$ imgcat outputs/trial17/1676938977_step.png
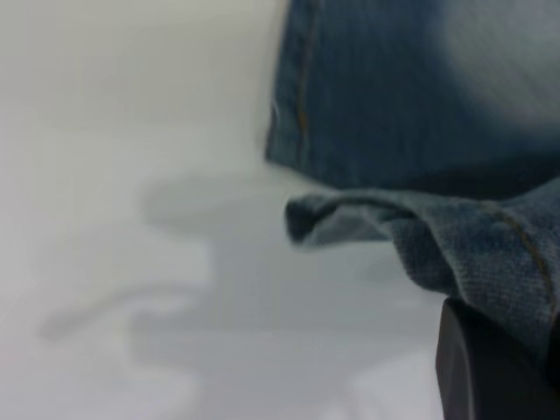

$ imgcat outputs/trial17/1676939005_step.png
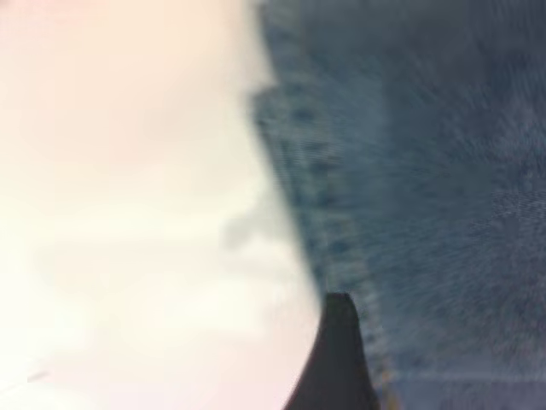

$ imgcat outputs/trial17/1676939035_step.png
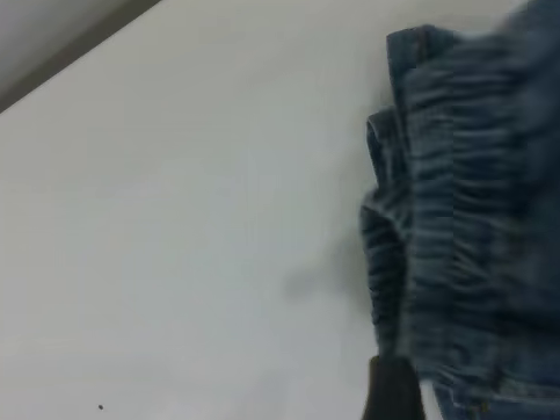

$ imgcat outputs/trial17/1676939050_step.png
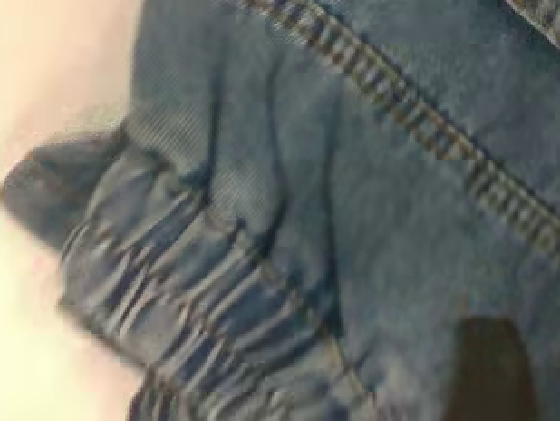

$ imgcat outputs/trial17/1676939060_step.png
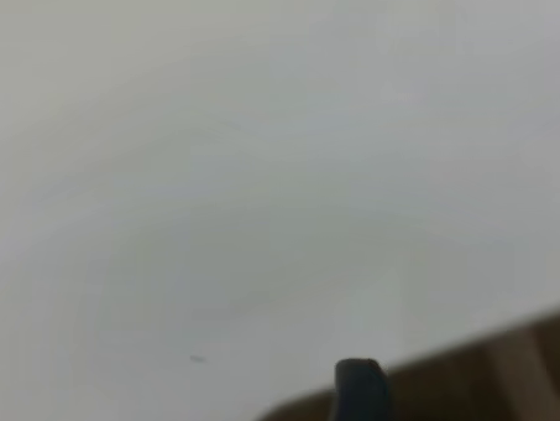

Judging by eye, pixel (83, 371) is 371 millimetres from the camera.
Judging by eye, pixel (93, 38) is 439 millimetres from the camera.
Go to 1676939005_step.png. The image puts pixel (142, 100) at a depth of 224 millimetres.
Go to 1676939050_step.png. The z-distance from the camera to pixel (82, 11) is 297 millimetres.
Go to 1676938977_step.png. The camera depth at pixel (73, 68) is 232 millimetres.
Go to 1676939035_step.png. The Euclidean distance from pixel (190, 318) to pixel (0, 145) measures 132 millimetres.
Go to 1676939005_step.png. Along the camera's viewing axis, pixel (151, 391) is 242 millimetres out.
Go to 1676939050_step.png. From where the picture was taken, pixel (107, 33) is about 295 millimetres away.
